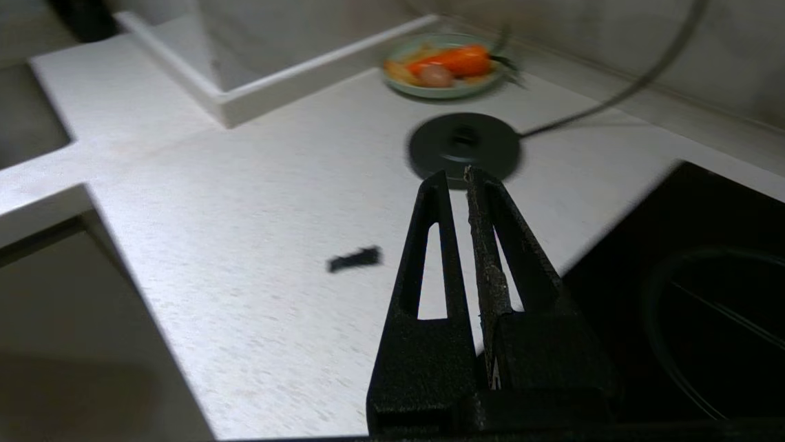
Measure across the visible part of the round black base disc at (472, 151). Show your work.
True span ≈ 12.7 cm
Opposite edges: (409, 151), (519, 151)
Span in the image = 519 − 409 = 110 px
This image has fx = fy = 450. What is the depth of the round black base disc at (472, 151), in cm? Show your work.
Distance = focal length × true span ÷ span in the image = 450 × 12.7 ÷ 110 = 52.0 cm
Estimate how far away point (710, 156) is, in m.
0.516
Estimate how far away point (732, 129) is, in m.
0.532
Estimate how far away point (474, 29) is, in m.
0.733
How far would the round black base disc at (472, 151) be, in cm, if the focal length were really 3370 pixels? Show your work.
Distance = focal length × true span ÷ span in the image = 3370 × 12.7 ÷ 110 = 389.1 cm
